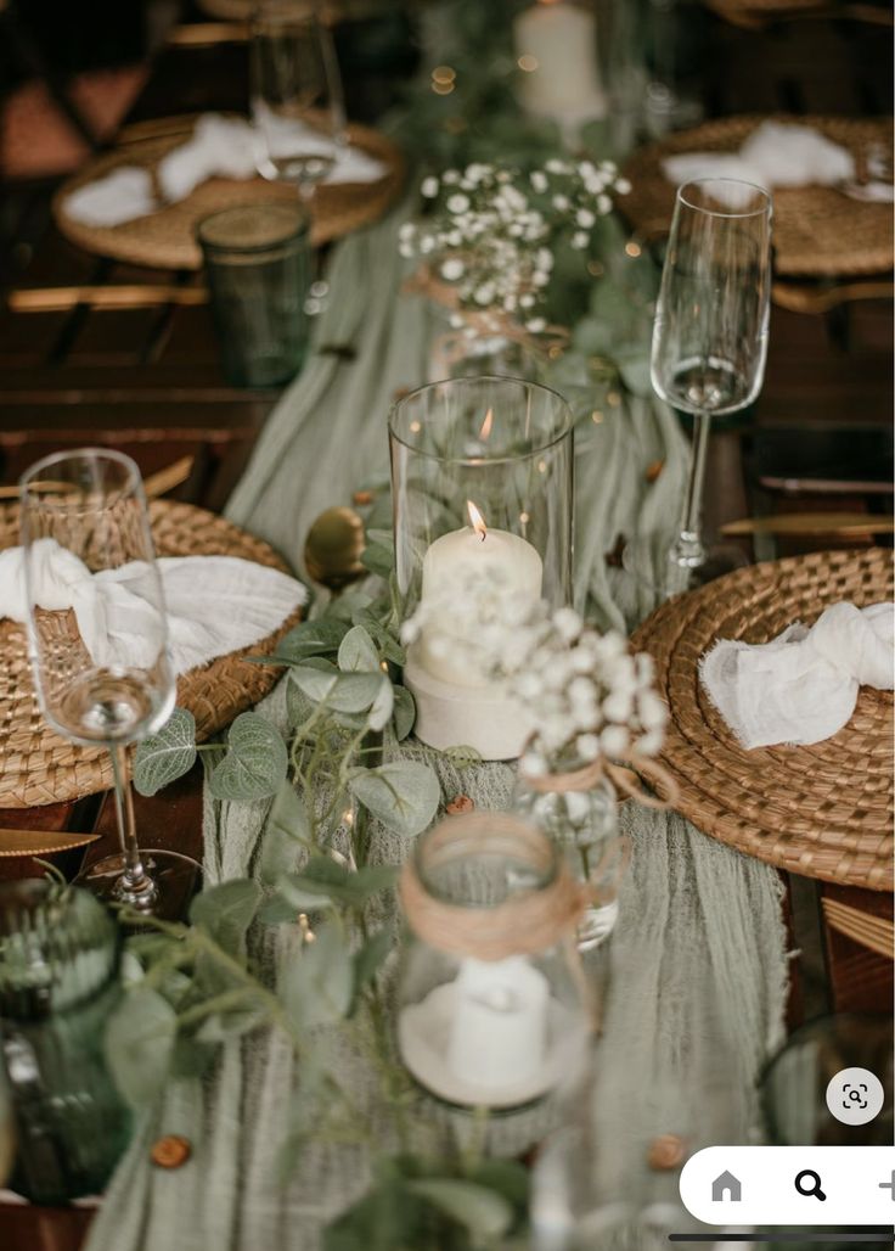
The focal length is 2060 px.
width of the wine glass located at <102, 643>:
0.07 metres.
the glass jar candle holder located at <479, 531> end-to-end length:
0.21 metres.
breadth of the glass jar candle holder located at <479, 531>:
0.10 metres.
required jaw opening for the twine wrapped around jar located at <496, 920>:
0.09 metres.
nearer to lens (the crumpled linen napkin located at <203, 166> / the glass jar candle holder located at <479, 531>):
The glass jar candle holder.
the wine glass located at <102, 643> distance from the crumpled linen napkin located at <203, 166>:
0.82 metres.
